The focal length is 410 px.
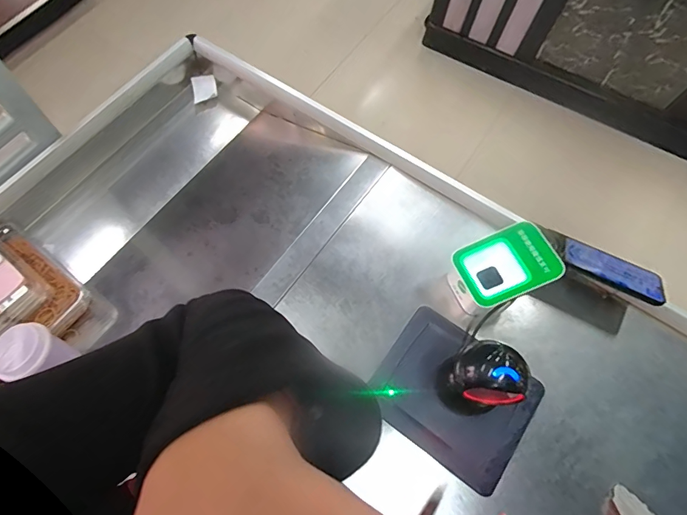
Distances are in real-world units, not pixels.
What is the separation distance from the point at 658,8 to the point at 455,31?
79.2 centimetres

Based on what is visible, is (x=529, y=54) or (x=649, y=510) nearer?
(x=649, y=510)

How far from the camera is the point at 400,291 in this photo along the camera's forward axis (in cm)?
74.2

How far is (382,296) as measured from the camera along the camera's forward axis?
2.406ft

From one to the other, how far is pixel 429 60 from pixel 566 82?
2.152ft

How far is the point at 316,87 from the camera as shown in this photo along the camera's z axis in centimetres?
210.7

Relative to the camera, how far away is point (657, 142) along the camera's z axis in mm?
2082

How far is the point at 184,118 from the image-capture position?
39.47 inches

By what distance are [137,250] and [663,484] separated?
0.959 meters

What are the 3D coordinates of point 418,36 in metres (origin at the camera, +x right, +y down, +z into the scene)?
(0.398, -1.215, 2.305)

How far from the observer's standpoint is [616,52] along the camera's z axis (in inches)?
72.52

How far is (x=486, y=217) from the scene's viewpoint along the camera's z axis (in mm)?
807

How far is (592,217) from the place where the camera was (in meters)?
2.260

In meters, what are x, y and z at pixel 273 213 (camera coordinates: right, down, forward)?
(-0.142, -0.088, 0.806)

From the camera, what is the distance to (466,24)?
2068mm

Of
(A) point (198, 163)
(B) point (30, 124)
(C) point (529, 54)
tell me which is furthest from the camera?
(C) point (529, 54)

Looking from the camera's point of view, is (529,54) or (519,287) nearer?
(519,287)

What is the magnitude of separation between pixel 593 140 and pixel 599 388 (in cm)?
185.7

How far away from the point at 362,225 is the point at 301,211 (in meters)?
0.121

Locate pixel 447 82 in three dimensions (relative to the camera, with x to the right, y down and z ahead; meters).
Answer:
(0.530, -0.915, 2.211)

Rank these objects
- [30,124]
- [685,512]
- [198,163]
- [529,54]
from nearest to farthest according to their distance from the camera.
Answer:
[685,512]
[30,124]
[198,163]
[529,54]

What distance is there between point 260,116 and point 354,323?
580mm

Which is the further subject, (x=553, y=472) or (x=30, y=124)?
(x=30, y=124)
